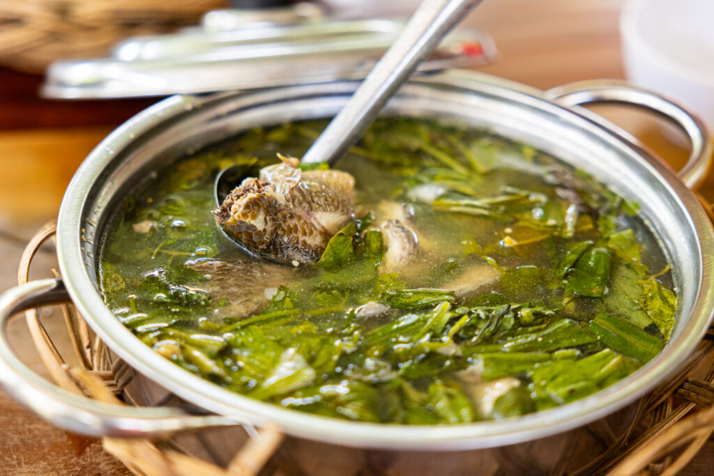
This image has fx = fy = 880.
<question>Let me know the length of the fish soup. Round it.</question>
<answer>It's about 0.22 metres long.</answer>
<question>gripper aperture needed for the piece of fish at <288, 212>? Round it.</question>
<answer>Roughly 0.04 metres.</answer>
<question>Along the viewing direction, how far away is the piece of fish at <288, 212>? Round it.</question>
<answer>0.34 metres from the camera.</answer>
